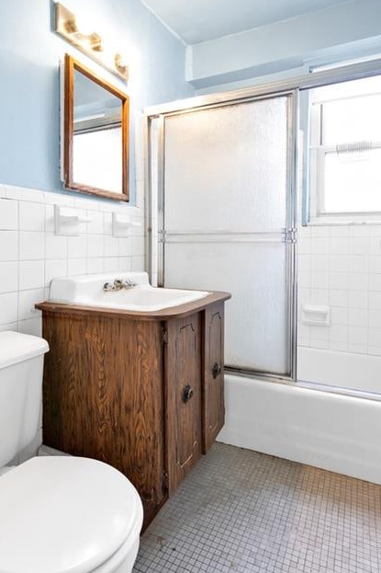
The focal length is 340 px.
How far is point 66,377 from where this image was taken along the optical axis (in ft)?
4.58

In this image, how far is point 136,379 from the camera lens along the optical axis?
1.25 metres

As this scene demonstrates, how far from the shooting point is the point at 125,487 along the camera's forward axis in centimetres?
99

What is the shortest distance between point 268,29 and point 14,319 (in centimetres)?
243

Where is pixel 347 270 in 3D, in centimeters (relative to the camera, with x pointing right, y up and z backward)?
(110, 11, -237)

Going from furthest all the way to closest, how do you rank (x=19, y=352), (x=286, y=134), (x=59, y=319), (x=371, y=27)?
(x=371, y=27) → (x=286, y=134) → (x=59, y=319) → (x=19, y=352)

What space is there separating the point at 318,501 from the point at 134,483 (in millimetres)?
796

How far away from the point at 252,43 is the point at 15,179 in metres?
1.98

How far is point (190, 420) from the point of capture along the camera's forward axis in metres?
1.43

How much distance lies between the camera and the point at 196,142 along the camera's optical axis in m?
1.97

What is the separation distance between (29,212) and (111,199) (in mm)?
549

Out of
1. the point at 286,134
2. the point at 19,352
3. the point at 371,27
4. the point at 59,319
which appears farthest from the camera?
the point at 371,27

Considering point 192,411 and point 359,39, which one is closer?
point 192,411

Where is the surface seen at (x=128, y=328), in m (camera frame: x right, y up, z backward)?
(-0.22, -0.15, -1.24)

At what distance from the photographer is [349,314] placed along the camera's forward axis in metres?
2.38

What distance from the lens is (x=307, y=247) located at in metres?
2.50

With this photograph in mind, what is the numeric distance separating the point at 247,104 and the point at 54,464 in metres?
1.81

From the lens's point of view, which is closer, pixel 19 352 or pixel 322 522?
pixel 19 352

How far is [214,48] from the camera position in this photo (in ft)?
8.00

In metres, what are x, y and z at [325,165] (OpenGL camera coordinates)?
(1.00, 0.90, -2.47)

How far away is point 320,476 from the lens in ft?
5.42

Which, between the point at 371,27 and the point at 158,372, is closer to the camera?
the point at 158,372

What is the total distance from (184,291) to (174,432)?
711 millimetres
